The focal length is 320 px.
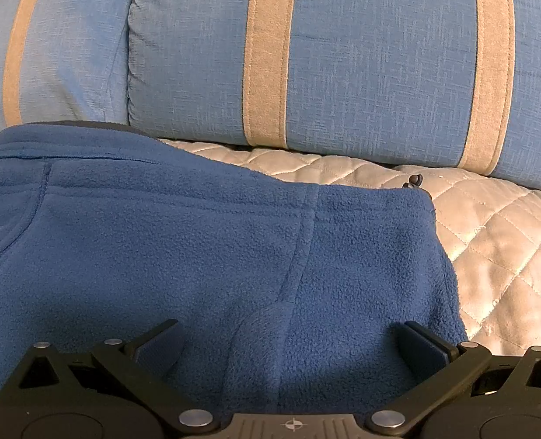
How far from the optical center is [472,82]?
0.247 metres

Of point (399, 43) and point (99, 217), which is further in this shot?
point (399, 43)

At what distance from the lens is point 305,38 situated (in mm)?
272

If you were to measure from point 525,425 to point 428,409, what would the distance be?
0.022 metres

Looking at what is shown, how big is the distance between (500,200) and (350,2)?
22.3 centimetres

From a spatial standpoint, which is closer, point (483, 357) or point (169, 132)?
point (483, 357)

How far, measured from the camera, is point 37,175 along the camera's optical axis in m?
0.177

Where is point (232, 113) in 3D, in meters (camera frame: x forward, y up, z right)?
(0.333, 0.112, -0.041)

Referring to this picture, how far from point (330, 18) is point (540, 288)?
11.16 inches

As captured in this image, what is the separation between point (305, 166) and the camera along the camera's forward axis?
32.1 centimetres

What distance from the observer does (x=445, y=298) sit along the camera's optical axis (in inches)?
5.06

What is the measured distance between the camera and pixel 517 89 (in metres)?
0.234

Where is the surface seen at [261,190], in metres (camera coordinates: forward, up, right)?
(0.175, 0.015, -0.005)

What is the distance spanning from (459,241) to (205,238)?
0.175 meters

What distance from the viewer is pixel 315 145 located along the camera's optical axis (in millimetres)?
328

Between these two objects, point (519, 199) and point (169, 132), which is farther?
point (169, 132)

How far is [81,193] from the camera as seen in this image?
16.9 cm

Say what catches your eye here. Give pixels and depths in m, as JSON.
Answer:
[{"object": "silver quilted cover", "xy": [537, 256], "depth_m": 0.184}]
